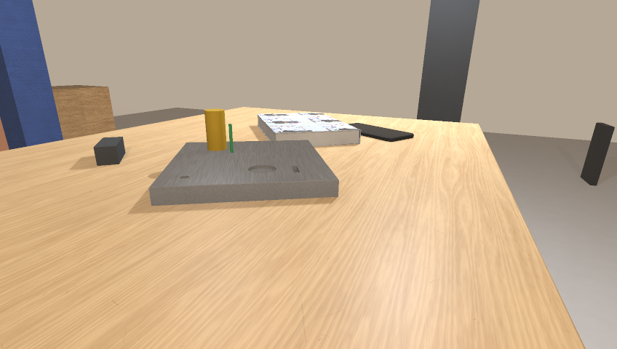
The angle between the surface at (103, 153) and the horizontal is 90 degrees.
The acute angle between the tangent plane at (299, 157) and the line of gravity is 90 degrees.
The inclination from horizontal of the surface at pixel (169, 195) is 90 degrees.
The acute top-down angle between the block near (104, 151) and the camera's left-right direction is 69 degrees.
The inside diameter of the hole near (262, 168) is 3 cm.
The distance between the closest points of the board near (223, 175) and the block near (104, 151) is 8 cm.
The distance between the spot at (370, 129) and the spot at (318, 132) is 17 cm.
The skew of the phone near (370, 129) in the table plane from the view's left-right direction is 52 degrees.
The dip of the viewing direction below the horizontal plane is 18 degrees.
